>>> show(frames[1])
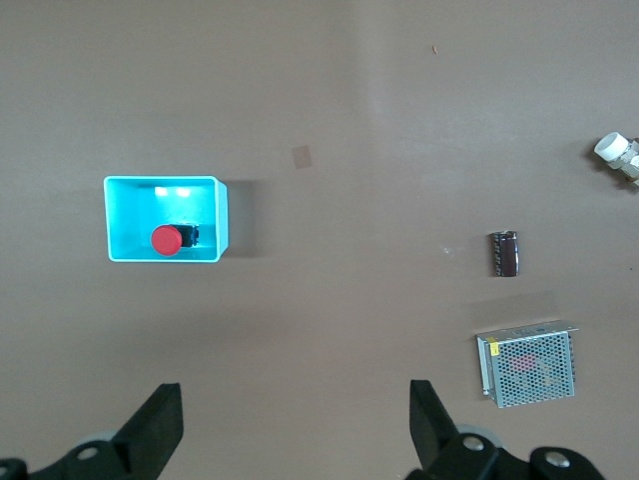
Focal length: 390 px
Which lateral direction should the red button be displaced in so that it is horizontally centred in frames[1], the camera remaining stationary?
right

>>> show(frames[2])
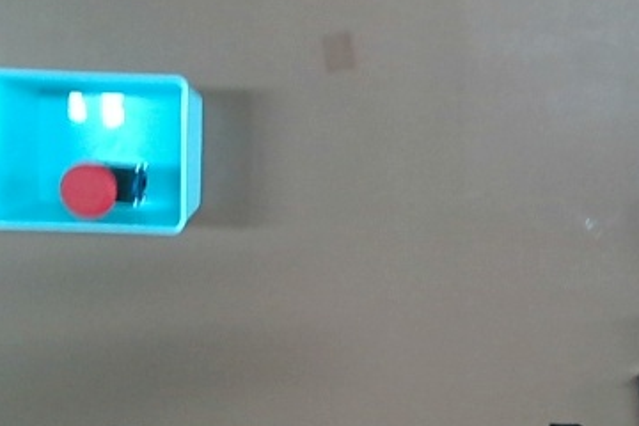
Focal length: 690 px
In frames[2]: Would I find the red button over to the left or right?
left

